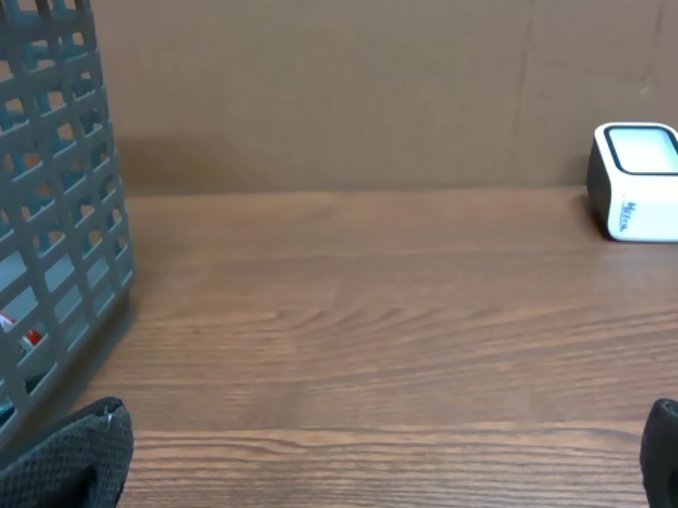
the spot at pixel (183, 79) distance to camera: 607 mm
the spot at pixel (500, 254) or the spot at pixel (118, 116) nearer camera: the spot at pixel (500, 254)
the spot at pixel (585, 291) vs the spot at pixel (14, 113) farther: the spot at pixel (585, 291)
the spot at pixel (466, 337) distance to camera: 367 mm
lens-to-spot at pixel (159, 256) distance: 515 mm
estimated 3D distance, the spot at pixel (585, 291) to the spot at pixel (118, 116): 587 mm
